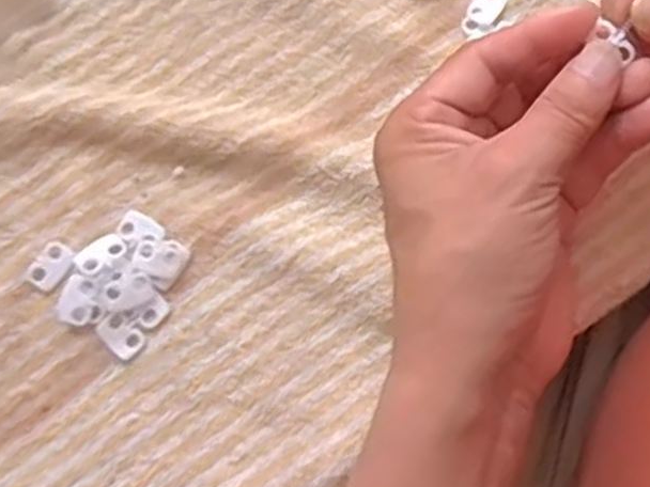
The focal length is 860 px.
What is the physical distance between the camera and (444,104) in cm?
28.8

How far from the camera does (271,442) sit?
345 millimetres

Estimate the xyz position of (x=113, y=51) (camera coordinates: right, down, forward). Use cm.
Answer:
(-8.6, -8.1, 37.5)

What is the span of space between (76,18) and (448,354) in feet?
0.730

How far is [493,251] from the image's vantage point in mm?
255

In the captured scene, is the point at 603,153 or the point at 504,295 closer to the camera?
the point at 504,295

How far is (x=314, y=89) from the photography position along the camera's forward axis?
358mm

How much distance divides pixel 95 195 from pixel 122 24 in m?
0.073

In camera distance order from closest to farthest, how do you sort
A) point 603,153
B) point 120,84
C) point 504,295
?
point 504,295, point 603,153, point 120,84

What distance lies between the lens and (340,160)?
34.8 centimetres

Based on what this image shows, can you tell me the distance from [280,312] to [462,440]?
0.107 m

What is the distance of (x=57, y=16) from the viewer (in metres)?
0.379

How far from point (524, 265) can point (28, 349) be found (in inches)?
8.06

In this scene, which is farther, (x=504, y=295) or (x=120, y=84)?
(x=120, y=84)

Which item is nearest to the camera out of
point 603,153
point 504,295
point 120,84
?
point 504,295

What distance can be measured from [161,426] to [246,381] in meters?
0.034

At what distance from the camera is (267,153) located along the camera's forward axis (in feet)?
1.149

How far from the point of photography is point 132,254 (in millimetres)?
360

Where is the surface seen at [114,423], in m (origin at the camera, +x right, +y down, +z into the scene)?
(-0.075, 0.065, 0.357)

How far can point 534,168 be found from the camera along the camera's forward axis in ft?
0.848

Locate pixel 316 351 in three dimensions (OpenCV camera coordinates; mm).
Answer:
(-1, 41, 348)

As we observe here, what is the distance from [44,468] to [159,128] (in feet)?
0.435
